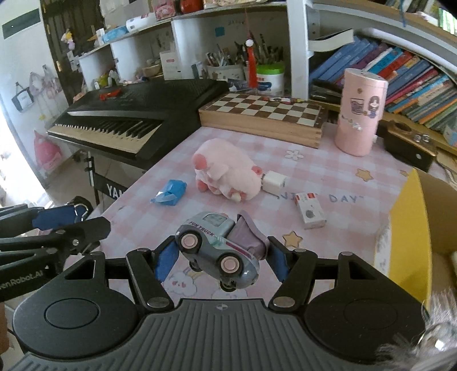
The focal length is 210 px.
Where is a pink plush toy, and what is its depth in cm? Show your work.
Pixel: (224, 169)
Endpoints: (192, 159), (261, 179)
Apparent size = √((261 − 192)² + (179 − 159)²) = 72 px
Physical size ≈ 9.8 cm
Distance = focal length × physical size ÷ apparent size = 210 × 9.8 ÷ 72 = 28.6 cm
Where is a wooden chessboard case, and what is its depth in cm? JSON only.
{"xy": [297, 123], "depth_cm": 37.9}
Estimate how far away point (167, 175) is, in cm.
38.4
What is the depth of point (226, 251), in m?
0.110
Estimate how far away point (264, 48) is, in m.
0.600
